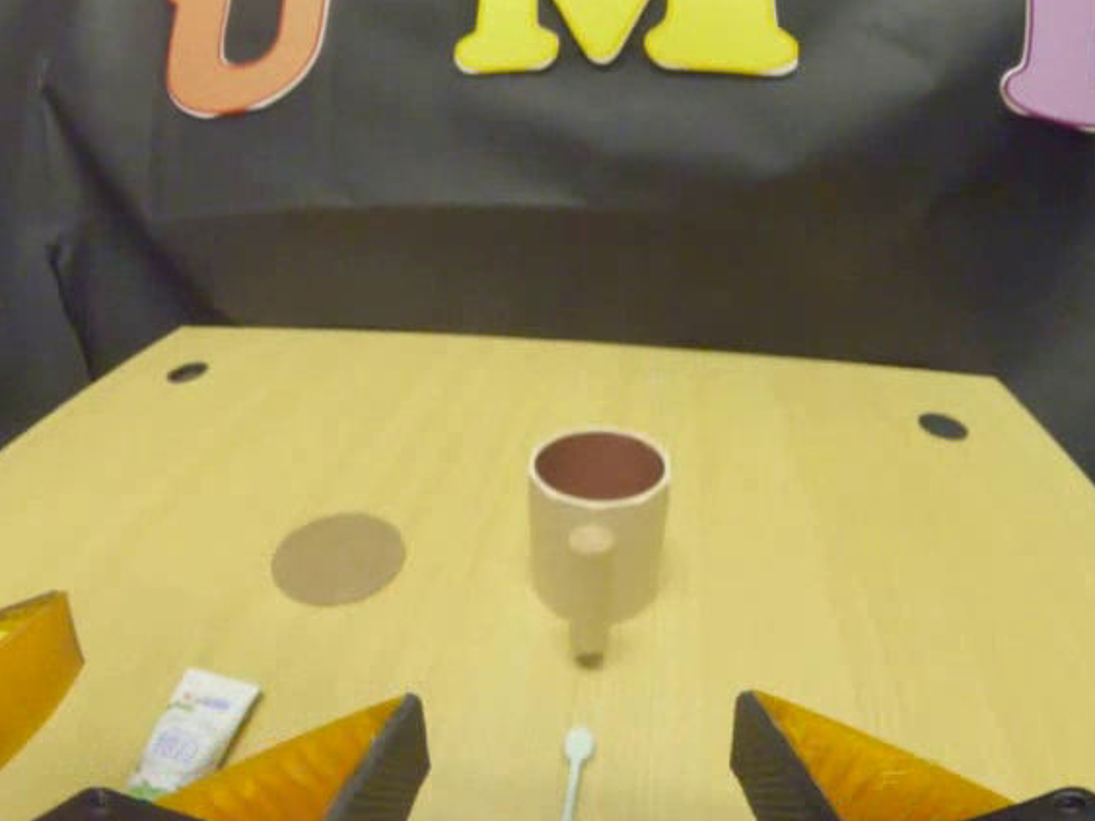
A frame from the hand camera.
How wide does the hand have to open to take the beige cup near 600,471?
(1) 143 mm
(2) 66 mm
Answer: (2) 66 mm
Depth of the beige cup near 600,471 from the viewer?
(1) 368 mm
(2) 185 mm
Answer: (1) 368 mm
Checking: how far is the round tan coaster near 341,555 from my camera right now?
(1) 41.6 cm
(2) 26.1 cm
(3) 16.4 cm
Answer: (1) 41.6 cm
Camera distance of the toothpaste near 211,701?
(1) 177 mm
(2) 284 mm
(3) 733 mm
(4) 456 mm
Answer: (2) 284 mm
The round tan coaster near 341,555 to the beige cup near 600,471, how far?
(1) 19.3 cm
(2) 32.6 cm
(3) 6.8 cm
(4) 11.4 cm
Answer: (1) 19.3 cm
